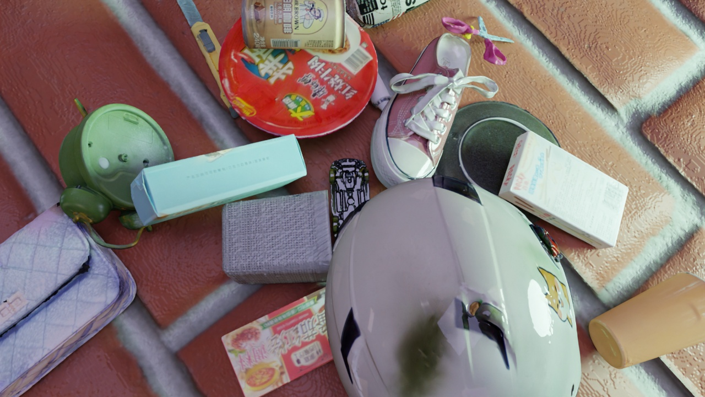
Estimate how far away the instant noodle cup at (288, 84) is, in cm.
63.5
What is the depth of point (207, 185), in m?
0.52
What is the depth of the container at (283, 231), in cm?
55.9
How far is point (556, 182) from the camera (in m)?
0.60
